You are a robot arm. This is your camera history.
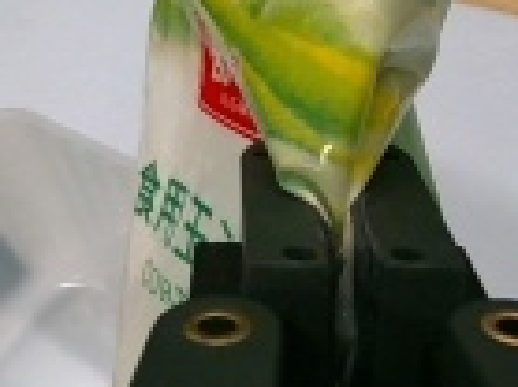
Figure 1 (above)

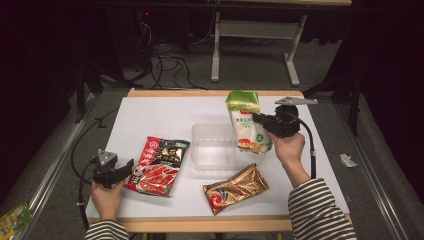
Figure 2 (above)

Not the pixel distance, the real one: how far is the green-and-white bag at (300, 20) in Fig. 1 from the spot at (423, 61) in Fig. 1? 1.5 cm.
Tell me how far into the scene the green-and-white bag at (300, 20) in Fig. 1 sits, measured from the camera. 9.6 cm.
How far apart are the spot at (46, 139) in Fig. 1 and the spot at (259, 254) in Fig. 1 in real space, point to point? 21.3 cm.
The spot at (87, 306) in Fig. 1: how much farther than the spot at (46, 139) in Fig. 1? 5.3 cm.
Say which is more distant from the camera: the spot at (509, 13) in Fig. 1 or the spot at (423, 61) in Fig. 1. The spot at (509, 13) in Fig. 1.
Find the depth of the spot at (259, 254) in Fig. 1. 8.5 cm.
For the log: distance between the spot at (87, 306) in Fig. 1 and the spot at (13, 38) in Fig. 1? 21.3 cm.
